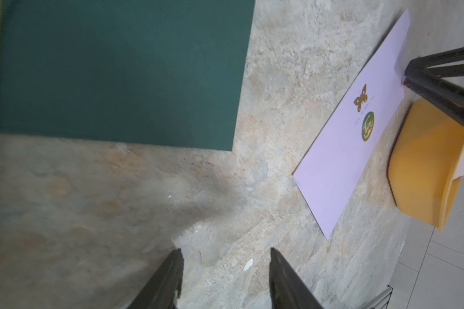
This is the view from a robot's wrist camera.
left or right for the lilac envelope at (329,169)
right
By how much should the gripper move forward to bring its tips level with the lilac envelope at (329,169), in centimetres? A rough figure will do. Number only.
8
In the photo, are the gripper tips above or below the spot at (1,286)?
above
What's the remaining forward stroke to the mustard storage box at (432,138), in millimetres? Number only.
163
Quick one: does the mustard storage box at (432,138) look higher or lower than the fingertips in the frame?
higher
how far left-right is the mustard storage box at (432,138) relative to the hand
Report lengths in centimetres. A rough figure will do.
27 right
